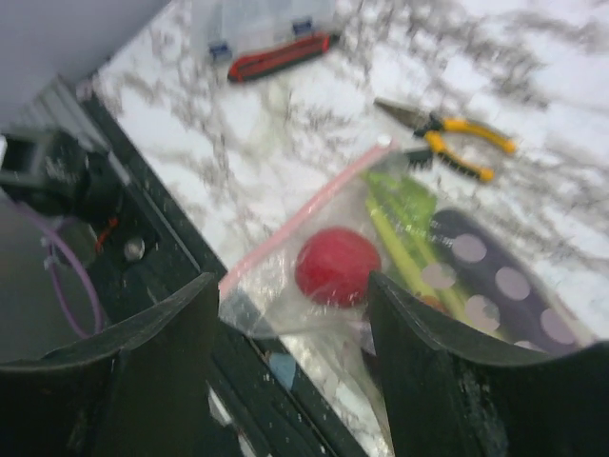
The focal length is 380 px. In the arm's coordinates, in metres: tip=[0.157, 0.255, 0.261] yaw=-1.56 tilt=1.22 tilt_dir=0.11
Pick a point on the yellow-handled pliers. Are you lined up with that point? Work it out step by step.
Yellow-handled pliers: pixel (428, 126)
Where the gripper would land if lowered straight down: (367, 327)
Gap right in the image ≈ 0.084 m
Gap up in the image ≈ 0.212 m
Image right, in the arm's axes = (cos(yaw), sin(yaw)) = (cos(-1.56), sin(-1.56)) = (0.011, -1.000)
Image up, in the arm's axes = (-sin(yaw), cos(yaw)) = (1.000, 0.011)
Move = gap right * image right + gap up * image up = 0.084 * (0.011, -1.000) + 0.212 * (1.000, 0.011) = (0.213, -0.082) m
Target = tip + move = (0.157, 0.255) + (0.213, -0.082) = (0.370, 0.173) m
Distance to move = sqrt(0.213^2 + (-0.082)^2) = 0.228 m
Lined up (within 0.02 m)? 0.228 >= 0.02, so no
